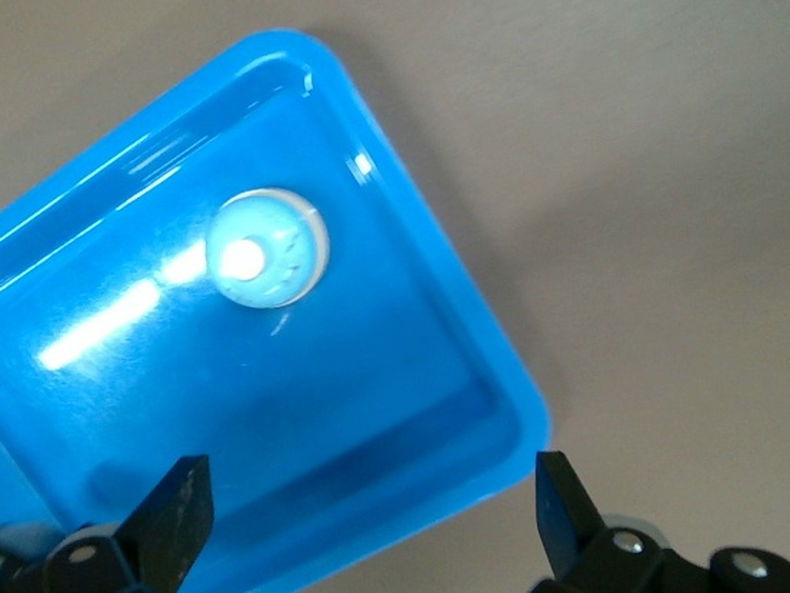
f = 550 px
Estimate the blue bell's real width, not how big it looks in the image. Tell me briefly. Just about 0.062 metres.
